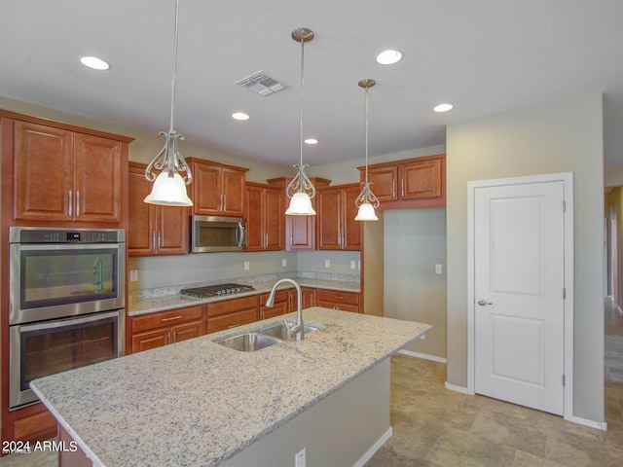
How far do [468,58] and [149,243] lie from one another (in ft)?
10.5

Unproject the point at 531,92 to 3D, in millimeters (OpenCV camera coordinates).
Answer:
(1739, -1110, 2615)

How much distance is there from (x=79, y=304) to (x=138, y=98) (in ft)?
5.63

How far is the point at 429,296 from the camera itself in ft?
13.9

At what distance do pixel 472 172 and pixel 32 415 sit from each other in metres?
4.18

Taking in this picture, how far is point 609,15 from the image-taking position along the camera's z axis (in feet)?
5.60

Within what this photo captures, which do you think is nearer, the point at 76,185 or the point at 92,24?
the point at 92,24

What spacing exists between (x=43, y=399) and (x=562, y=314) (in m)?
3.52

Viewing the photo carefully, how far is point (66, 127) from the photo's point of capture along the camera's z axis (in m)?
2.61

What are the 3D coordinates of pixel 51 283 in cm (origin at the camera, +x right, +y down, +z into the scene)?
(-197, 38, 251)

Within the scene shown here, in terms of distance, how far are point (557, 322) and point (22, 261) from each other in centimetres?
422

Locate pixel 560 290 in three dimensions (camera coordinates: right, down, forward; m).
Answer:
(2.11, 0.48, 2.81)

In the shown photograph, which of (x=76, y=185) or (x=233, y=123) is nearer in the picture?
(x=76, y=185)

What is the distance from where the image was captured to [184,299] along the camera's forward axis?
3.59 m

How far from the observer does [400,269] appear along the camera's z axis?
4.49 m

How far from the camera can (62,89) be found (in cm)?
256

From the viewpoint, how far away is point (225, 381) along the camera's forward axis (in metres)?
1.47

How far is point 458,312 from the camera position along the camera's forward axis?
131 inches

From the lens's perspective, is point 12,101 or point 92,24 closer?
point 92,24

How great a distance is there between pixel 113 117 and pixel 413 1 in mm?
2815

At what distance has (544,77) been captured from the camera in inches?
93.3

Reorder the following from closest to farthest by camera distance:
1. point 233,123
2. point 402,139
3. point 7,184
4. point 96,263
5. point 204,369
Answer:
point 204,369
point 7,184
point 96,263
point 233,123
point 402,139

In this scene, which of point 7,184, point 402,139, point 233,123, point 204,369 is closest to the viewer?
point 204,369
